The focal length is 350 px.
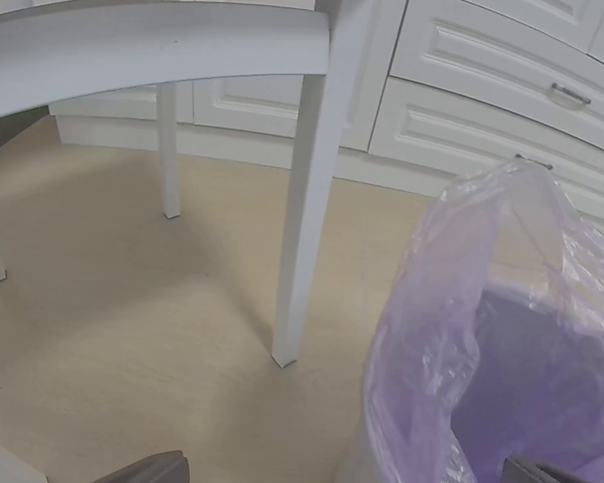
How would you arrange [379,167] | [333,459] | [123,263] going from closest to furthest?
[333,459] < [123,263] < [379,167]

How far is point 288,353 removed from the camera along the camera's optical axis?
1.361ft

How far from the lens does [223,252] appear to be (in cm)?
59.0

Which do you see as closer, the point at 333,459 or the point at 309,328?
the point at 333,459

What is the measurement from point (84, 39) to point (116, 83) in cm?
2.5

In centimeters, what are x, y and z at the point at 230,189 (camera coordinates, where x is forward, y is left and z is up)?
(74.7, 15.3, 11.2)

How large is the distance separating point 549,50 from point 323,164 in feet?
2.186

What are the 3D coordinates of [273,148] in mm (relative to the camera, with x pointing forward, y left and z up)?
(819, 68, 219)

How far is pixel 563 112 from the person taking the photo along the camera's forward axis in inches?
25.02

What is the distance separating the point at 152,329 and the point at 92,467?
0.195 meters

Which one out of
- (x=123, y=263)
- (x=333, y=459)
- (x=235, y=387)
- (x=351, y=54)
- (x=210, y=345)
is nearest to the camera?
(x=351, y=54)

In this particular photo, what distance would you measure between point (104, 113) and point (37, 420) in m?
0.701

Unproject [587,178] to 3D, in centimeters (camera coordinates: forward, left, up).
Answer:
(72.1, -72.5, 18.8)

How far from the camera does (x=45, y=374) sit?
0.374m

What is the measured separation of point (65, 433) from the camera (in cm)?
32.2

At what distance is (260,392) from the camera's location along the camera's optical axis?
1.312 feet

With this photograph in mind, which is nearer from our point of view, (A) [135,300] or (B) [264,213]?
(A) [135,300]

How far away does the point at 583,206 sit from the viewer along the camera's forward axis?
2.533ft

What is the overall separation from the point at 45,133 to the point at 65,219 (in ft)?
1.604

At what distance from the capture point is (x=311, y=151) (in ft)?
0.823

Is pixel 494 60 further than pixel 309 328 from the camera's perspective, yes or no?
Yes

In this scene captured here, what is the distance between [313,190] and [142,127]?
0.700 meters

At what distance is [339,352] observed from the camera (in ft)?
1.506
